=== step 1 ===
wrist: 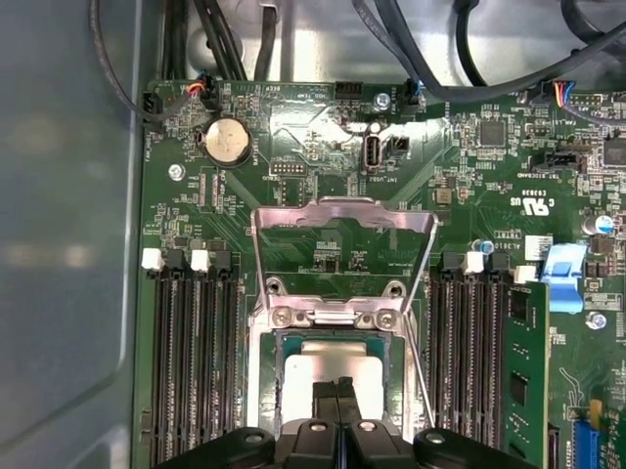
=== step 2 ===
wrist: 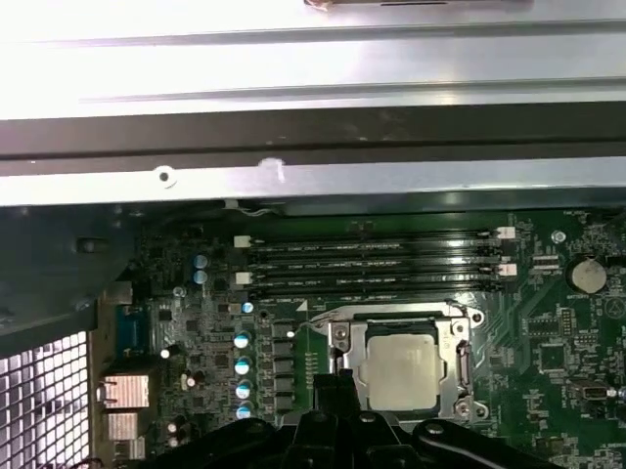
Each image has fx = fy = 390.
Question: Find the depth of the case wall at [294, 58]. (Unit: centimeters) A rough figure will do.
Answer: Approximately 26 cm.

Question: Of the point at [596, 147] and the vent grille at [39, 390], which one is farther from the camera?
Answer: I'd go with the vent grille at [39, 390].

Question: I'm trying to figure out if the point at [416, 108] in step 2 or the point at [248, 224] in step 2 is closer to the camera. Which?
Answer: I'd say the point at [416, 108] in step 2.

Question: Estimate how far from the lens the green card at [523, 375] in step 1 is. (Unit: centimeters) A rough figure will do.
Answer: Depth: 16 cm.

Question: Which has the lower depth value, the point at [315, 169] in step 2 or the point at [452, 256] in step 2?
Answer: That would be the point at [315, 169] in step 2.

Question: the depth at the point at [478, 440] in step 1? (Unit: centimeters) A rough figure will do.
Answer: 17 cm from the camera.

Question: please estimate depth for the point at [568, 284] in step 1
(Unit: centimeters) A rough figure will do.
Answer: Roughly 17 cm from the viewpoint.

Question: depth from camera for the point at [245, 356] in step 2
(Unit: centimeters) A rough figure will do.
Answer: Estimated at 23 cm.

